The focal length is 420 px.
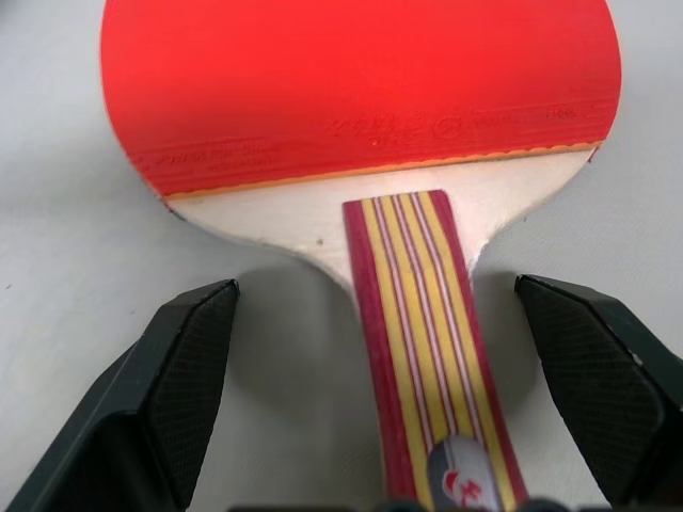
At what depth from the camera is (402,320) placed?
0.275ft

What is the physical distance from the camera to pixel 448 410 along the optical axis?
0.078 metres

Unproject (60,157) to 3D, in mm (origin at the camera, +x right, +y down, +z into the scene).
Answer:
(-79, -28, 119)

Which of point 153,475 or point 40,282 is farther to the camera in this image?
point 40,282

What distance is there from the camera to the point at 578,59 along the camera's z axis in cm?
11.4

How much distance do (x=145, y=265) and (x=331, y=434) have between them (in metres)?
0.064

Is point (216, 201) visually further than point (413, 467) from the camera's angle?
Yes

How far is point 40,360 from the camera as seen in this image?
99 millimetres

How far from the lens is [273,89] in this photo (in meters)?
0.107

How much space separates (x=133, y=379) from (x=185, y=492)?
0.86 inches

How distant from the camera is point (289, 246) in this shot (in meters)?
0.096

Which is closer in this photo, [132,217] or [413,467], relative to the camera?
[413,467]

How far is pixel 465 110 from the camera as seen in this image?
11.0 centimetres

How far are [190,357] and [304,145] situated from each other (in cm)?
5.8

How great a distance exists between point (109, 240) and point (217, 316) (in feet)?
0.156

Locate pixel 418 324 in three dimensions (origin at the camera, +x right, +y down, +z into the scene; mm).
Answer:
(16, 14, 84)

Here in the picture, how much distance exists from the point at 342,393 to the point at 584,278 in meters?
0.073

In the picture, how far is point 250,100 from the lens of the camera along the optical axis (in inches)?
4.27

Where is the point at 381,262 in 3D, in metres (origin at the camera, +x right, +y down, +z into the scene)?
(0.010, 0.002, 0.090)

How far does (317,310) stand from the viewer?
108 millimetres

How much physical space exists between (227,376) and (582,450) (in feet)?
0.244
